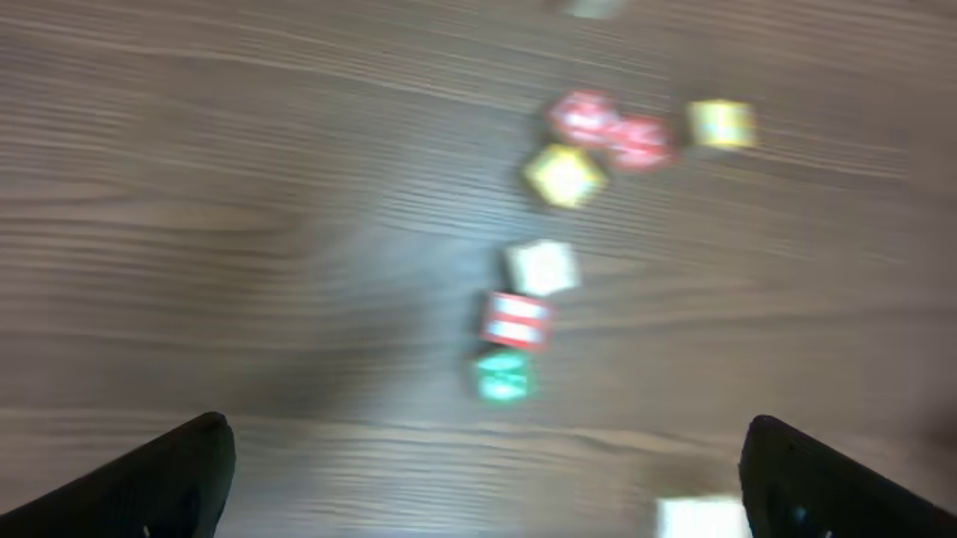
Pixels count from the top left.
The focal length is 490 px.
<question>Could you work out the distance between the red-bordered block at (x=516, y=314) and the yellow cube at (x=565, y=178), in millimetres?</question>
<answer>My estimate is 90 millimetres.</answer>
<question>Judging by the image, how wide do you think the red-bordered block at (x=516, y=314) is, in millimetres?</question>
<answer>Around 39 millimetres across.</answer>
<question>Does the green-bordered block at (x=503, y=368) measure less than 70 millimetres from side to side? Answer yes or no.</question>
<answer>yes</answer>
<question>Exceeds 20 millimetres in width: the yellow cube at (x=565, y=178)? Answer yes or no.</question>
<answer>yes</answer>
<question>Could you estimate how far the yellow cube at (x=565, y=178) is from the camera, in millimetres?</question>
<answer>303 millimetres, roughly.</answer>
